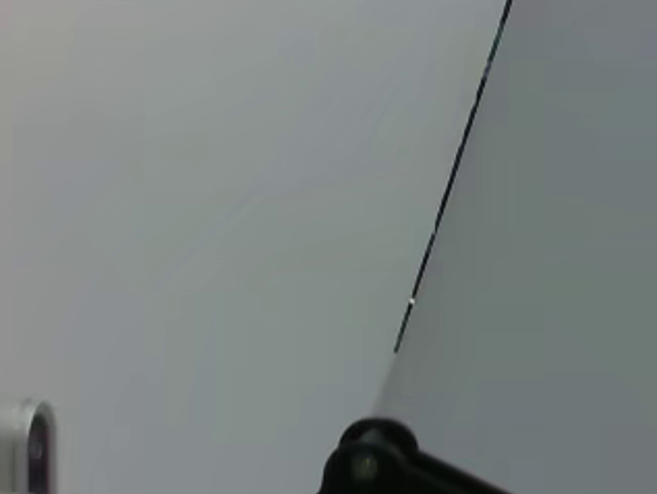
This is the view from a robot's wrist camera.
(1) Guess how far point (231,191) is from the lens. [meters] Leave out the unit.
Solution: 0.854
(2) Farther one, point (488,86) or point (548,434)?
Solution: point (488,86)
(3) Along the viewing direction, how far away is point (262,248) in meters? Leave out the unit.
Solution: 0.867
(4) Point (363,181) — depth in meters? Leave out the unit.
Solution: 0.912
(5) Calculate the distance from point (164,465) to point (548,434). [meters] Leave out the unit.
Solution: 0.250
